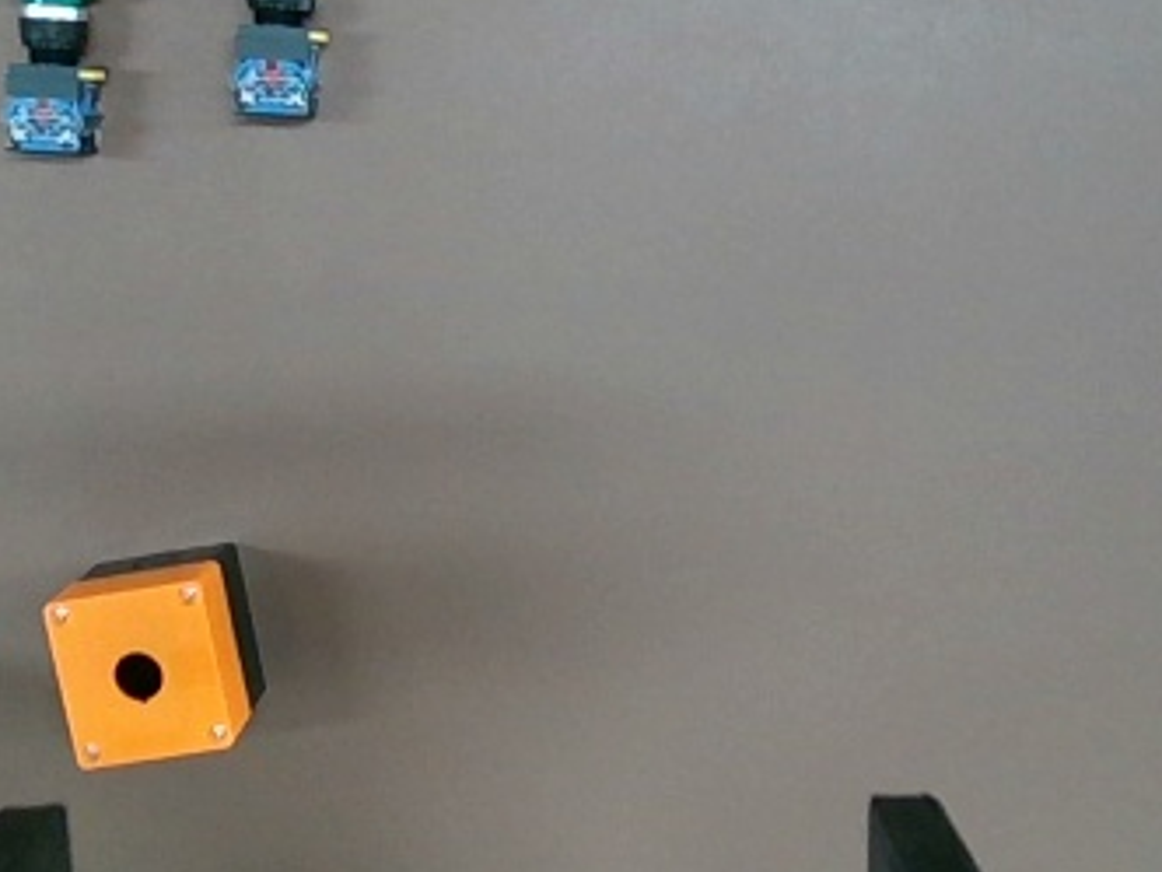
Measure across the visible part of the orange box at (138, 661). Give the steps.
True size ≈ 8.6 cm
Endpoints: (56, 678), (252, 639)
Size in the image = sqrt((252 - 56)^2 + (678 - 639)^2) = 200 px
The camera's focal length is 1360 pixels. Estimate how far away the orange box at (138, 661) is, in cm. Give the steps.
Distance = focal length * true size / size in the image = 1360 * 8.6 / 200 = 58.5 cm
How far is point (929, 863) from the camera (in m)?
0.13
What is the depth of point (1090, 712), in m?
0.65
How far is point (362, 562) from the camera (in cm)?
65.1
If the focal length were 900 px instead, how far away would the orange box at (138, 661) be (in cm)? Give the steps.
Distance = focal length * true size / size in the image = 900 * 8.6 / 200 = 38.7 cm
